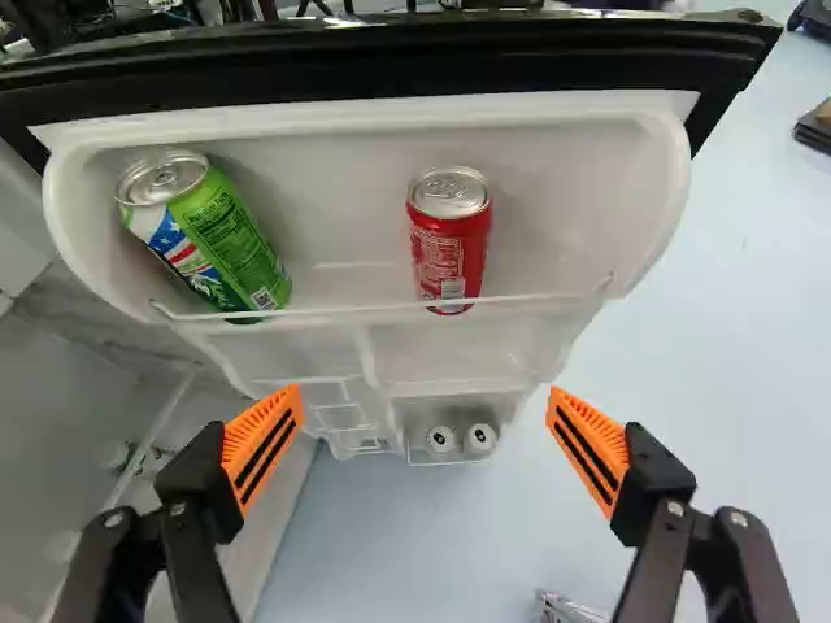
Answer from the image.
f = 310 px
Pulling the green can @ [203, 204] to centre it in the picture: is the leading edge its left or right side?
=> Right
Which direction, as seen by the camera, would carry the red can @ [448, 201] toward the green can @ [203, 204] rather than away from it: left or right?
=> Left
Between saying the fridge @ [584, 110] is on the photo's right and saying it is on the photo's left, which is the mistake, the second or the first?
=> The second
